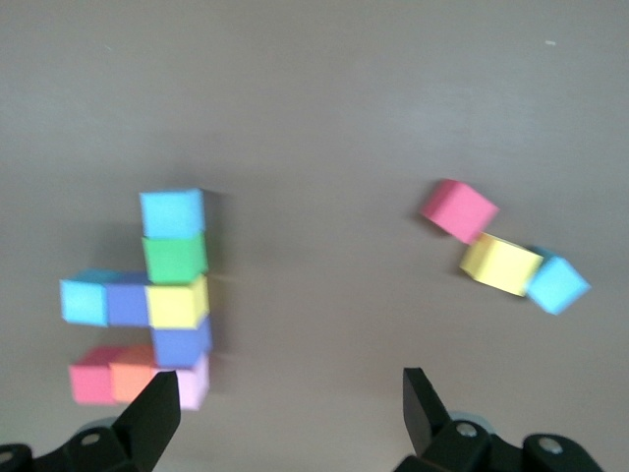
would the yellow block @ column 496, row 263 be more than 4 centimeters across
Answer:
yes
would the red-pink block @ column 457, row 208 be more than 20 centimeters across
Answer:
no
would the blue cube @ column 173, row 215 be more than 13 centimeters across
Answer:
no
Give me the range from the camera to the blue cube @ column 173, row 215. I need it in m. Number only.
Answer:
0.49
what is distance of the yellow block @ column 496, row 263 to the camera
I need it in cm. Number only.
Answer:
50
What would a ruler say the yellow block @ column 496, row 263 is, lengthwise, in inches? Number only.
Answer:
4
